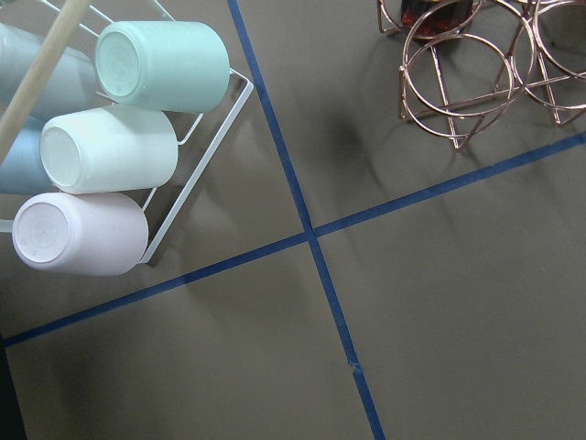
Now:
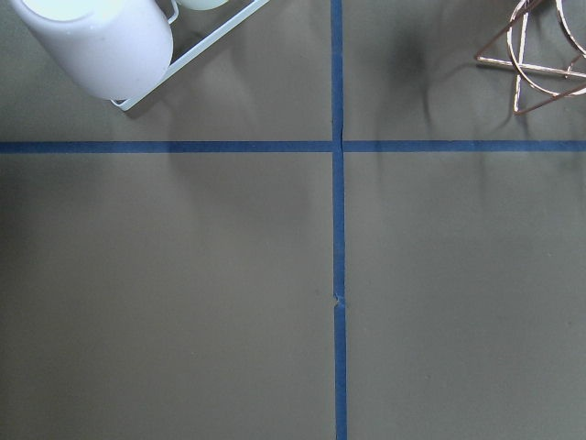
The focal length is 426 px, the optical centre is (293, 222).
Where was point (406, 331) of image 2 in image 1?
[426, 379]
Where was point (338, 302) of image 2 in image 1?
[354, 368]
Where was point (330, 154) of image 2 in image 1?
[307, 243]
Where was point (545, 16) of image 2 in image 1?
[456, 52]
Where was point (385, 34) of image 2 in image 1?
[319, 128]
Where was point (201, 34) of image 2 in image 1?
[182, 185]
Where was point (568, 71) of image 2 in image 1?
[495, 91]
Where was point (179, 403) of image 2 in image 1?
out of view
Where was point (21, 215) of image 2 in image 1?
[102, 363]
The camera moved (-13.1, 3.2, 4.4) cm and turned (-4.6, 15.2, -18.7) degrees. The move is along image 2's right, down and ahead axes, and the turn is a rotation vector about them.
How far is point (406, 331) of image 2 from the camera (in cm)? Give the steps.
Same point in image 1: (426, 379)
Lens distortion: small
Corrected for the turn = (426, 379) rotated by (4.6, -15.2, 18.7) degrees = (261, 352)
Parallax in x = 261 - 406 = -145 px
Pixels from centre = 261 - 293 = -32 px
Depth = (focal length * move right - pixels from centre * move ahead) / parallax = (426 * (-13.1) - (-32) * 4.4) / (-145) = (-5580.6 - (-140.8)) / (-145) = -5439.8 / (-145) = 37.5 cm
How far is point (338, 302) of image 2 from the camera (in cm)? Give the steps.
Same point in image 1: (354, 368)
Lens distortion: small
Corrected for the turn = (354, 368) rotated by (4.6, -15.2, 18.7) degrees = (198, 326)
Parallax in x = 198 - 338 = -140 px
Pixels from centre = 198 - 293 = -95 px
Depth = (focal length * move right - pixels from centre * move ahead) / parallax = (426 * (-13.1) - (-95) * 4.4) / (-140) = (-5580.6 - (-418)) / (-140) = -5162.6 / (-140) = 36.9 cm
